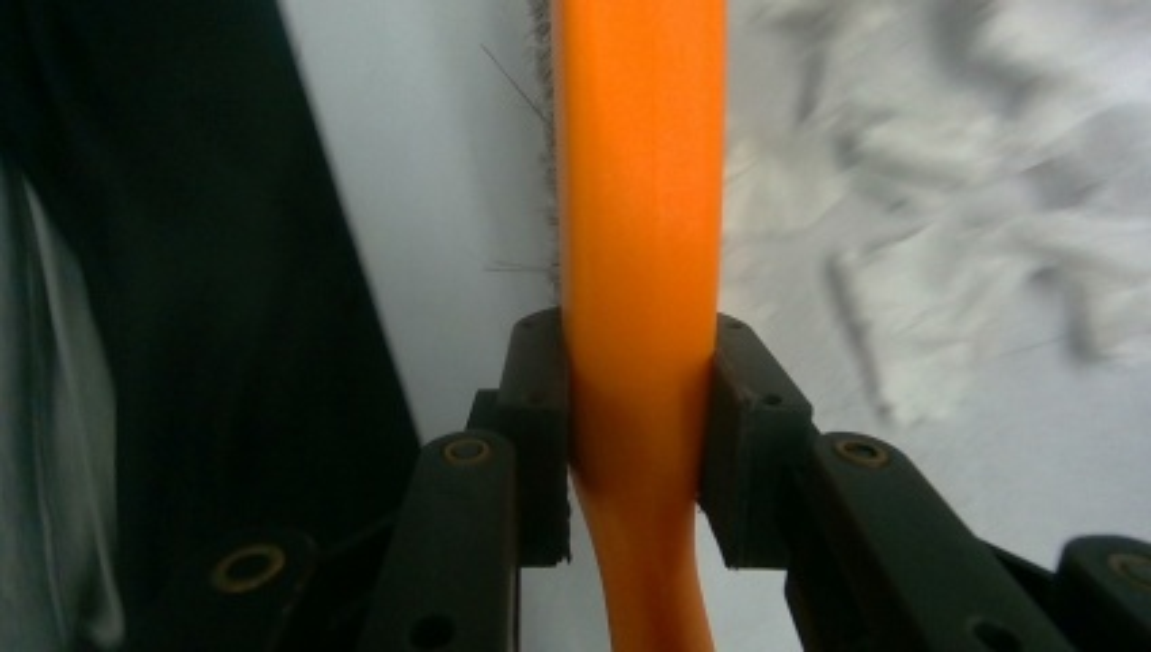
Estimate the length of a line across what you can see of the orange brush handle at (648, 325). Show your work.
Actual span ≈ 2.2 cm
Edges: (565, 325), (715, 325)
Apparent span = 715 − 565 = 150 px
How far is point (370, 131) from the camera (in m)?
0.177
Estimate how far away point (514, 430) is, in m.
0.077
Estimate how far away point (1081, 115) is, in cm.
16.2
